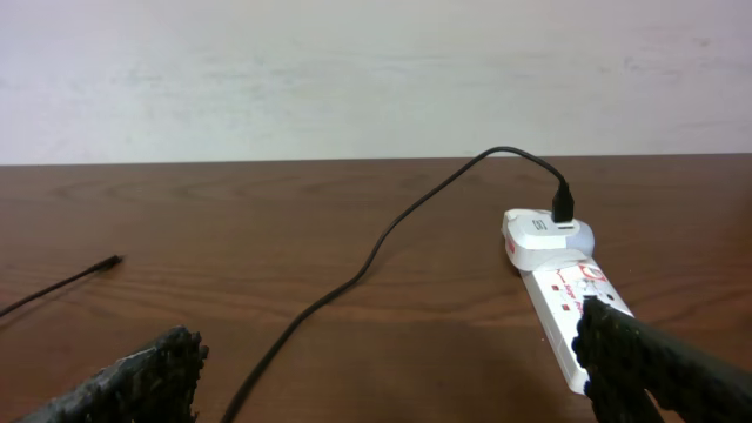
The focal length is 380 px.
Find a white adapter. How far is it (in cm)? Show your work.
Location: (549, 247)
Edge pixels: (534, 307), (605, 274)
Apparent size = √((605 − 534)² + (307 − 274)²) = 78 px
Physical size ≈ 6.4 cm
Distance from the camera = focal length × physical size ÷ apparent size = 380 × 6.4 ÷ 78 = 31.2 cm
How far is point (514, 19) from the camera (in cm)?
49.8
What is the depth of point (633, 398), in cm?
7.9
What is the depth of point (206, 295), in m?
0.36
